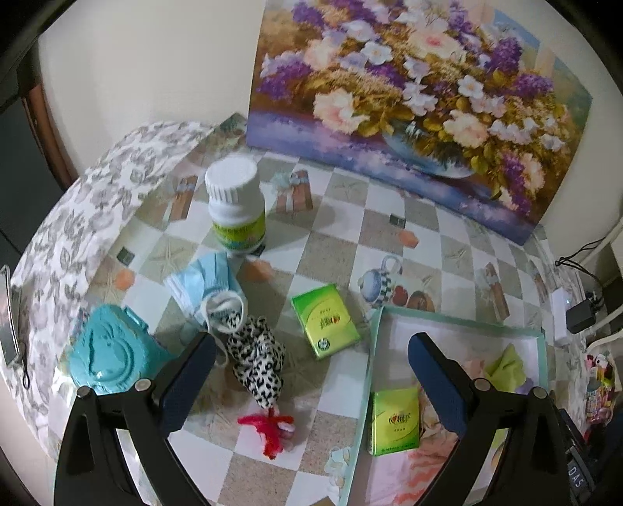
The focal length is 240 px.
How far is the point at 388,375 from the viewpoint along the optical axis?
0.22 meters

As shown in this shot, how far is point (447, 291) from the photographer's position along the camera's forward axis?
278 millimetres

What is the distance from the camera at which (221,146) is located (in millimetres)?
379

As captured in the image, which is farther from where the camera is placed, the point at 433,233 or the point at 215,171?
the point at 433,233

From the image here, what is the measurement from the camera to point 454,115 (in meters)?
0.26

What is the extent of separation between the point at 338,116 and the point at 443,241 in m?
0.25

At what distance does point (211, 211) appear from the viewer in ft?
0.72

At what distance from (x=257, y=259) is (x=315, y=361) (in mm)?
131

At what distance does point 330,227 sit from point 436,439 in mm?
278

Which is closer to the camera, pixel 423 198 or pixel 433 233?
pixel 433 233

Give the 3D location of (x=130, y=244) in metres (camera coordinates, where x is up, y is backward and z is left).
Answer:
(0.031, -0.252, 0.241)

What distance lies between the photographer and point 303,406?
198 millimetres

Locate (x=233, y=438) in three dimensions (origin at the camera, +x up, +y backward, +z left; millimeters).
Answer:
(-160, -172, 72)

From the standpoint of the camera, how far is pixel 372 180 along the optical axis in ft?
1.22

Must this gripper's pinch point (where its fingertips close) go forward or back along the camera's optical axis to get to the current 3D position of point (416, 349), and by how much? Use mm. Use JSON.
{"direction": "back", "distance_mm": 28}

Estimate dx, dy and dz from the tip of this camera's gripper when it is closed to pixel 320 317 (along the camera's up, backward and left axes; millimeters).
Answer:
(-13, -91, -10)

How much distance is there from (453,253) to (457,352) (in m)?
0.15

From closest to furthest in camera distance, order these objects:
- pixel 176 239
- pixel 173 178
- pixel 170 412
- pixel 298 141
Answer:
pixel 170 412, pixel 176 239, pixel 173 178, pixel 298 141

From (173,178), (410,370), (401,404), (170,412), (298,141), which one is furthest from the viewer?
(298,141)

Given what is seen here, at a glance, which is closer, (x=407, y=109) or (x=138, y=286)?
(x=138, y=286)

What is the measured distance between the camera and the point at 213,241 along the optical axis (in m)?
0.28

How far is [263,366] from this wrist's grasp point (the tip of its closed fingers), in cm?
6.1

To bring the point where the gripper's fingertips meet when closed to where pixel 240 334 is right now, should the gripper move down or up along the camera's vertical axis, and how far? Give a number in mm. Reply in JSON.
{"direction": "down", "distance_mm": 24}

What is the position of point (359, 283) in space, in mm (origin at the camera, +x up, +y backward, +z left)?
(-19, -272, -57)

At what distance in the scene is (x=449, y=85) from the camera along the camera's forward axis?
9.04 inches

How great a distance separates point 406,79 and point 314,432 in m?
0.46

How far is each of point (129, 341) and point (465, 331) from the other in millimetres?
340
